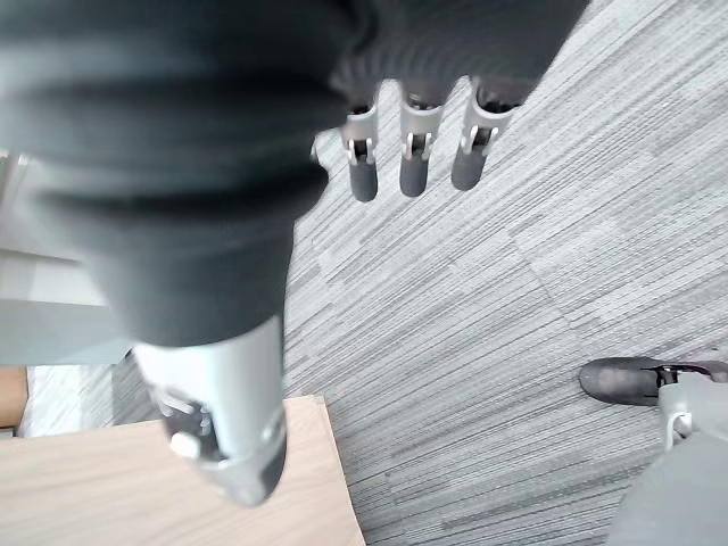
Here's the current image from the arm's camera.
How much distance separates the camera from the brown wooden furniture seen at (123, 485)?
22.4 inches.

